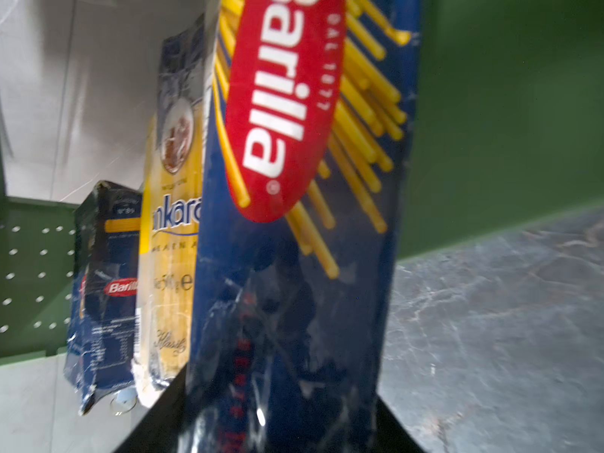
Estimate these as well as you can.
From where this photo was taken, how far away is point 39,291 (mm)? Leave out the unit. 292
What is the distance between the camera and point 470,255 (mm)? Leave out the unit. 198
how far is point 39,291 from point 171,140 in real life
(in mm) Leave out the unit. 303
